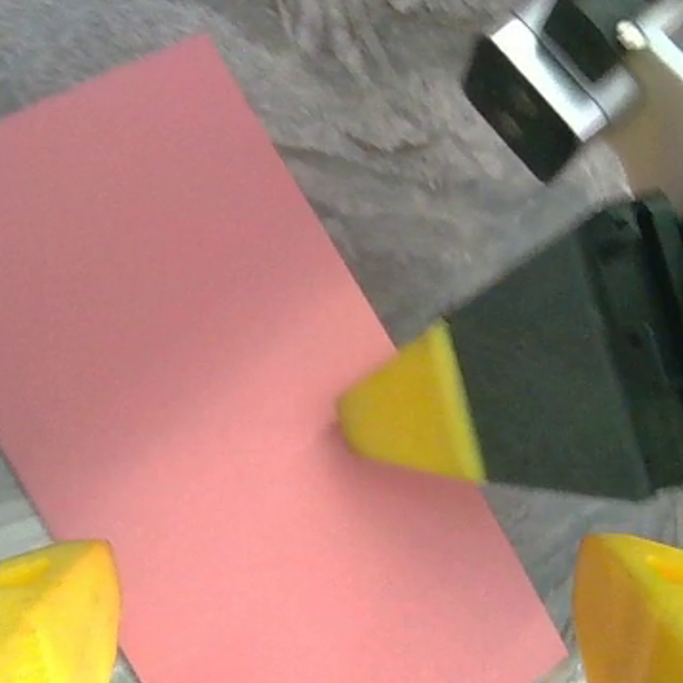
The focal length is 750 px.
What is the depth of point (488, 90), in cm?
21.0
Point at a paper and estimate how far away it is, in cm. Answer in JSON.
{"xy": [125, 276], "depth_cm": 21.1}
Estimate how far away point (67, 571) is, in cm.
8.0
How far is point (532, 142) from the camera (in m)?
0.210
